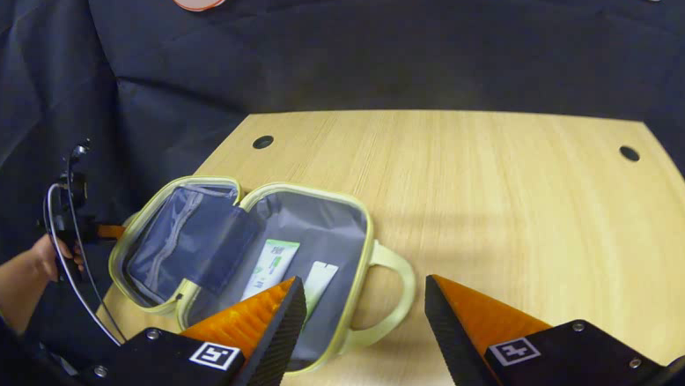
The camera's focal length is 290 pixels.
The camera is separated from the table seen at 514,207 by 42.4 centimeters.
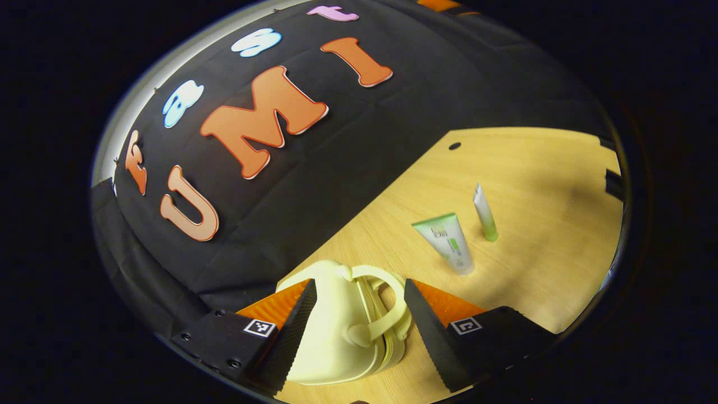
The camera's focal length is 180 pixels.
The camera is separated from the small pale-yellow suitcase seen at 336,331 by 16.0 centimeters.
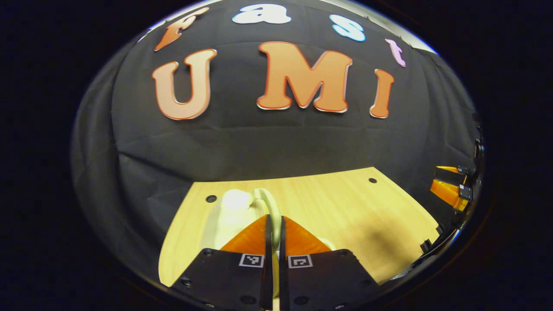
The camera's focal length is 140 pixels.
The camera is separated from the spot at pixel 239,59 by 38.5 centimeters.
